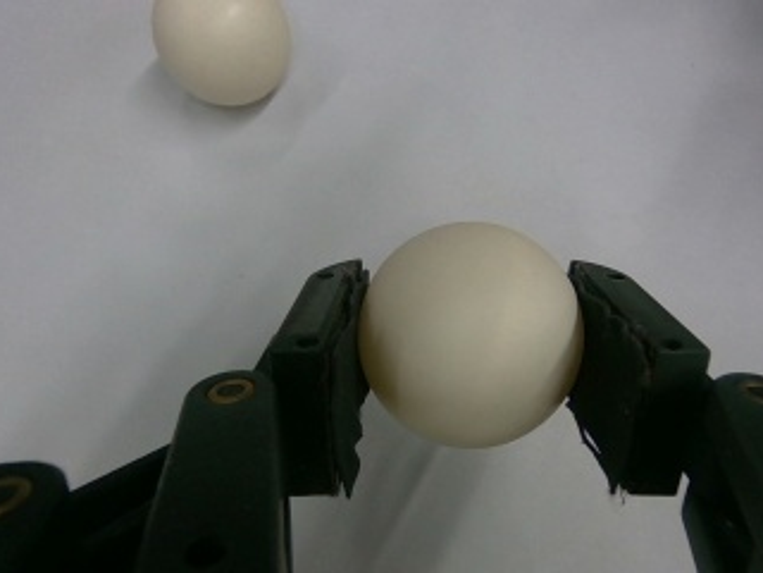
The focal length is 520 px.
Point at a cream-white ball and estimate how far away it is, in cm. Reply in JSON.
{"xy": [470, 321], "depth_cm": 7.1}
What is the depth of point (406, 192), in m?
0.169
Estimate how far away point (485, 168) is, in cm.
17.4
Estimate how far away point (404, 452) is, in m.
0.144
